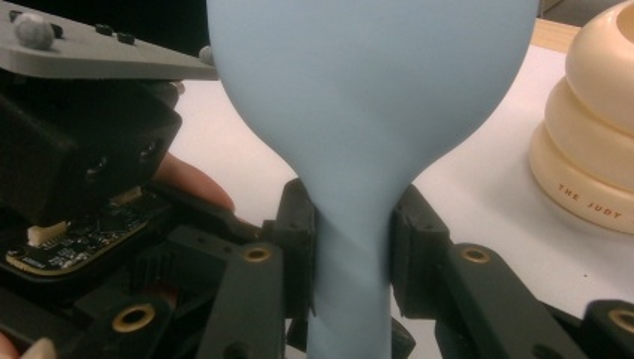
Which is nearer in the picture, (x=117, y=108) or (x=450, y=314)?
(x=450, y=314)

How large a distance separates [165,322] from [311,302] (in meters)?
0.038

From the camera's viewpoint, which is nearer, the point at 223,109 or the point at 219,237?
the point at 219,237

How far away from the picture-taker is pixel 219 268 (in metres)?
0.114

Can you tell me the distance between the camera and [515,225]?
0.676 feet

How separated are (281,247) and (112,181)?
6.1 cm

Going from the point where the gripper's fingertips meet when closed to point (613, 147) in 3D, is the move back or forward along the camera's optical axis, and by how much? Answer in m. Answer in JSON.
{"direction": "forward", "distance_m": 0.049}

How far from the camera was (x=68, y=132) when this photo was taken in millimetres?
76

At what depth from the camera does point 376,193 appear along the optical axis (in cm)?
8.1

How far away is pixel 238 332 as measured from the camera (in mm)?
47

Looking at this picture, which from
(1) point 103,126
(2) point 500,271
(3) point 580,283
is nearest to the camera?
(2) point 500,271

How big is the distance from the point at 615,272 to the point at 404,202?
6.93 inches

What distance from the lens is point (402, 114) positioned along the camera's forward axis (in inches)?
2.86

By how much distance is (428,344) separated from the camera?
0.559 feet

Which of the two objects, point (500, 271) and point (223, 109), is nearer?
point (500, 271)

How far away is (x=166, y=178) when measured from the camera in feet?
0.439

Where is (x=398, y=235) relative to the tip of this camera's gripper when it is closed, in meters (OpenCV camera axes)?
(0.011, 0.007, -0.032)

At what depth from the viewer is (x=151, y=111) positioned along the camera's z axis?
0.099 metres

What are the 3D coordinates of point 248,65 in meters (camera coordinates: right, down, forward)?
(-0.015, -0.026, 0.074)

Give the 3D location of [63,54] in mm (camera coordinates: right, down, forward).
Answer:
(-50, -25, 63)

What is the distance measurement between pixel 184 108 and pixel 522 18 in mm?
348

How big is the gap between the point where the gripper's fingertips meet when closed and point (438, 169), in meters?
0.158

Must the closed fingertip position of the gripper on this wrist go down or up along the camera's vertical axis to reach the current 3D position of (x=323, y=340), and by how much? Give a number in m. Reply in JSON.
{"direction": "down", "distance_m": 0.037}

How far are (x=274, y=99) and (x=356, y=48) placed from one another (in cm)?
2.2

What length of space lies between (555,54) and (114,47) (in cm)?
37.8

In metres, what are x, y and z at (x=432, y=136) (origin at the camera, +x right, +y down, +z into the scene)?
(0.027, -0.010, 0.076)

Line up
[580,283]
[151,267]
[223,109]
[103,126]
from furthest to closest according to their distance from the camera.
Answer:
[223,109] > [580,283] > [151,267] > [103,126]
